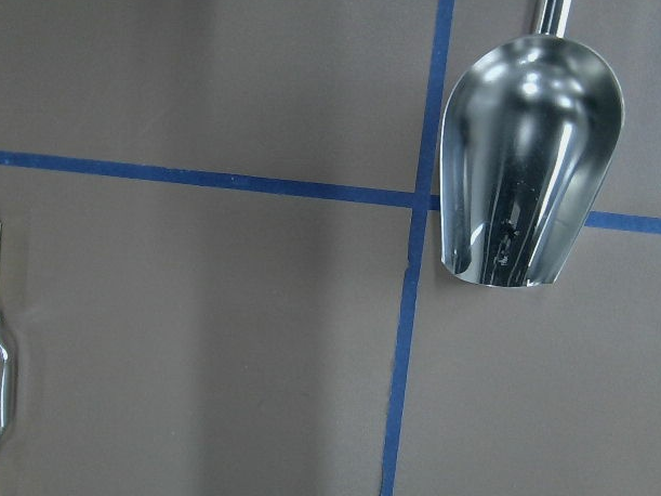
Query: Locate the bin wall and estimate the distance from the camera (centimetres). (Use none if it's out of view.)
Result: none
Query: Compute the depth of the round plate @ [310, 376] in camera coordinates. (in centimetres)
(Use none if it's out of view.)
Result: none
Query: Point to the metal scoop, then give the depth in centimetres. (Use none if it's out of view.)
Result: [525, 157], 28.9 centimeters
